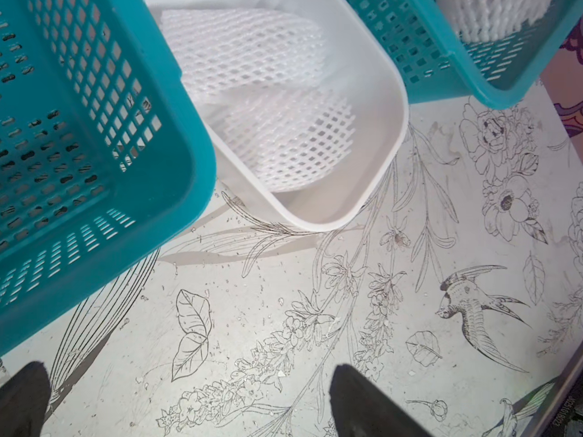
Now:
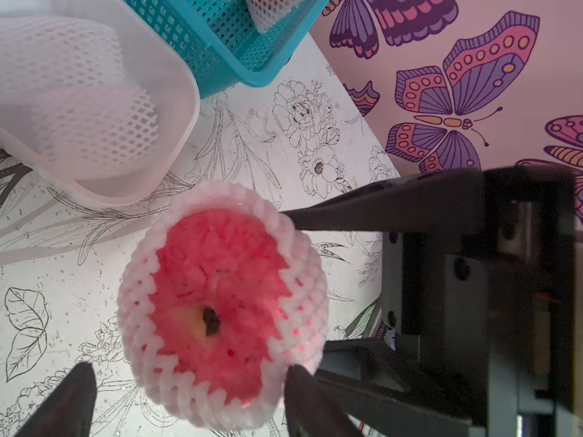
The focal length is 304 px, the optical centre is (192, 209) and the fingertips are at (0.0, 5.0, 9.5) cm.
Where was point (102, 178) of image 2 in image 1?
[284, 192]
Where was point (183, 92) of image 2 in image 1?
[387, 103]
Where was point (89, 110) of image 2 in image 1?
[288, 118]
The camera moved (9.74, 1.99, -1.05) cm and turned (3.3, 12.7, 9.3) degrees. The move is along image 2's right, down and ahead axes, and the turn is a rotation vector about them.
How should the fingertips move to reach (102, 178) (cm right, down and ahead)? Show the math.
In image 1: (284, 192)
Lens distortion: small
With the camera's turn undone = (284, 192) rotated by (-3.3, -12.7, -9.3) degrees = (212, 201)
Disparity in x = 212 - 102 = 110 px
Pixels from centre = 212 - 192 = 20 px
Depth = (focal length · move right - pixels from centre · move ahead) / disparity = (304 · 9.74 - 20 · (-1.05)) / 110 = (2960.96 - (-21)) / 110 = 2981.96 / 110 = 27.1 cm
Right of the camera ≈ -8.0 cm
Down from the camera ≈ -2.6 cm
Offset = (right, down, depth) - fingertips = (-8.0, -2.6, 27.1) - (0.0, 5.0, 9.5) = (-8.0, -7.6, 17.6) cm
Would closing now pinch that exact spot? no
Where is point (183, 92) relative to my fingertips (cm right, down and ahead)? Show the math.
In image 1: (387, 103)
Lens distortion: small
With the camera's turn undone = (387, 103) rotated by (-3.3, -12.7, -9.3) degrees = (285, 110)
Disparity in x = 285 - 183 = 102 px
Pixels from centre = 285 - 192 = 93 px
Depth = (focal length · move right - pixels from centre · move ahead) / disparity = (304 · 9.74 - 93 · (-1.05)) / 102 = (2960.96 - (-97.65)) / 102 = 3058.61 / 102 = 30.0 cm
Right of the camera ≈ -0.8 cm
Down from the camera ≈ -10.9 cm
Offset = (right, down, depth) - fingertips = (-0.8, -10.9, 30.0) - (0.0, 5.0, 9.5) = (-0.8, -15.9, 20.5) cm
Would closing now pinch that exact spot? no
